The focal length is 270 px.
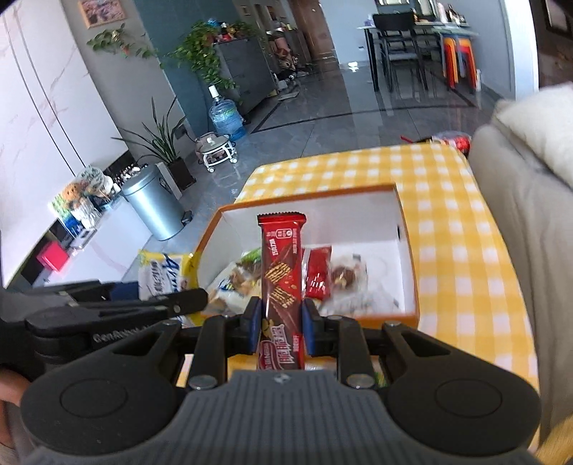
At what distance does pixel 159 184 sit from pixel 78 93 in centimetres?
92.8

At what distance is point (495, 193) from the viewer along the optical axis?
545 millimetres

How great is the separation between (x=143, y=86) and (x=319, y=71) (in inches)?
131.89

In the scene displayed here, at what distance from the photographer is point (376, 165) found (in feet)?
1.921

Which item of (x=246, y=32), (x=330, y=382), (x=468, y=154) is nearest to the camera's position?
(x=330, y=382)

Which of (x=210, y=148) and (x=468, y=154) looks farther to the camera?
(x=210, y=148)

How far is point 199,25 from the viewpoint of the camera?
1880 millimetres

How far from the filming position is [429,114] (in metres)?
1.662

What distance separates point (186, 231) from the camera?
142.9 cm

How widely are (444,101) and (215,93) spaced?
79.35 inches

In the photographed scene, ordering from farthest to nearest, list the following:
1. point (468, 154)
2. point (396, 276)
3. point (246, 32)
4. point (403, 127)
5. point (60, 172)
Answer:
point (246, 32) > point (403, 127) > point (60, 172) > point (468, 154) > point (396, 276)

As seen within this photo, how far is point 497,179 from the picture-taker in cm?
53.6

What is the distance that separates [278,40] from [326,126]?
10.897 feet

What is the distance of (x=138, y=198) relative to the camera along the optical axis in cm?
125.0

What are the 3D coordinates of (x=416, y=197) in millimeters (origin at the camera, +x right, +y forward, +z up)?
(257, 470, 85)

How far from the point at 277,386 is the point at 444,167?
61.2 centimetres

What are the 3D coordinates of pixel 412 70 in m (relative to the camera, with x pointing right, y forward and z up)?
(1.599, 2.549, 2.116)

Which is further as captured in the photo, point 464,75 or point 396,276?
point 464,75

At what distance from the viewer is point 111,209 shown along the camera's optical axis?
132.1 centimetres

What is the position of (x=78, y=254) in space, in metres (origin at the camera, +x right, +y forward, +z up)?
(-1.058, 1.088, -0.066)

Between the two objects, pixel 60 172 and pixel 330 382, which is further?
pixel 60 172

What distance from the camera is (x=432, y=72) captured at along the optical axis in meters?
2.514

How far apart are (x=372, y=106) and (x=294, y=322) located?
2.372 metres
